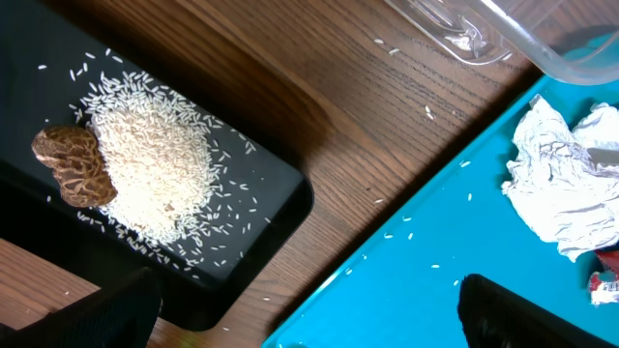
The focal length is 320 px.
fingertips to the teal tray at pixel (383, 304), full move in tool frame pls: right 0.069 m, down 0.164 m and forward 0.139 m
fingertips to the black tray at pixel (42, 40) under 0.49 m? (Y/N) Y
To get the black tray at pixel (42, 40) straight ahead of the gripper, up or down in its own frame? up
